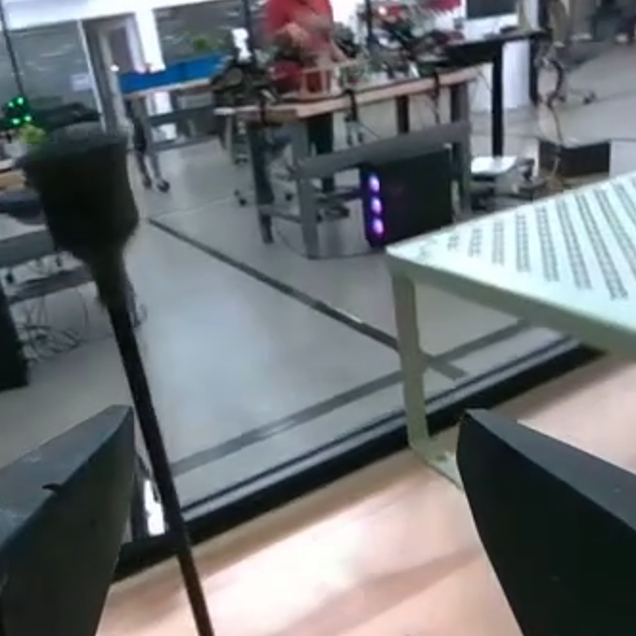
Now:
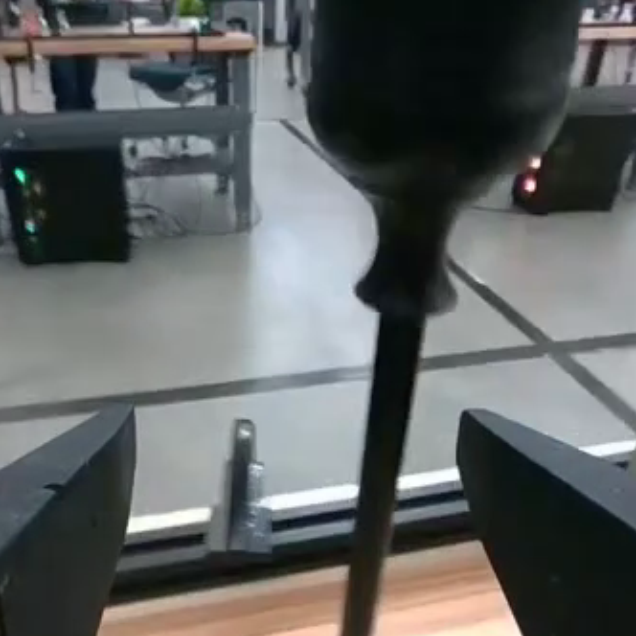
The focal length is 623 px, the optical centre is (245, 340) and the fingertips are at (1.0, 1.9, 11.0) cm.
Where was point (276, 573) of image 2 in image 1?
[178, 551]
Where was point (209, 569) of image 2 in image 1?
[124, 560]
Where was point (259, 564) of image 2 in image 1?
[164, 548]
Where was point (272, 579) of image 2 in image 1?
[175, 556]
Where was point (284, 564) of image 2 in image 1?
[183, 543]
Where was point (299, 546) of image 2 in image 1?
[194, 526]
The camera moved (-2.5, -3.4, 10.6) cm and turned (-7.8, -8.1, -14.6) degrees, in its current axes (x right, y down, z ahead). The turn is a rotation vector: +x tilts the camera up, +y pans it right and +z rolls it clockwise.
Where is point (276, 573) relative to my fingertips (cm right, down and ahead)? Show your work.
In image 1: (178, 551)
Lens distortion: small
Without the rotation = (178, 551) rotated by (7.8, 8.1, 14.6) degrees = (228, 448)
Parallax in y = 448 - 573 = -125 px
Pixels from centre = 448 - 340 = 108 px
Depth = (focal length · move down - pixels from centre · move ahead) / parallax = (623 · (-3.4) - 108 · 10.6) / (-125) = (-2118.2 - 1144.8) / (-125) = -3263 / (-125) = 26.1 cm
Right of the camera = (x - centre x) · depth / focal length = (276 - 245) · 26.1 / 623 = 1.3 cm
Down from the camera = (y - centre y) · depth / focal length = (573 - 340) · 26.1 / 623 = 9.8 cm
Offset = (right, down, depth) - fingertips = (1.3, 9.8, 26.1) - (1.0, 1.9, 11.0) = (0.3, 7.9, 15.1) cm
If I closed now, would that point be between the fingertips? no
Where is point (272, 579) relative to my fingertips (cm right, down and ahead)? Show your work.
In image 1: (175, 556)
Lens distortion: small
Without the rotation = (175, 556) rotated by (7.8, 8.1, 14.6) degrees = (224, 451)
Parallax in y = 451 - 579 = -128 px
Pixels from centre = 451 - 340 = 111 px
Depth = (focal length · move down - pixels from centre · move ahead) / parallax = (623 · (-3.4) - 111 · 10.6) / (-128) = (-2118.2 - 1176.6) / (-128) = -3294.8 / (-128) = 25.7 cm
Right of the camera = (x - centre x) · depth / focal length = (272 - 245) · 25.7 / 623 = 1.1 cm
Down from the camera = (y - centre y) · depth / focal length = (579 - 340) · 25.7 / 623 = 9.9 cm
Offset = (right, down, depth) - fingertips = (1.1, 9.9, 25.7) - (1.0, 1.9, 11.0) = (0.1, 8.0, 14.7) cm
If I closed now, would that point be between the fingertips? no
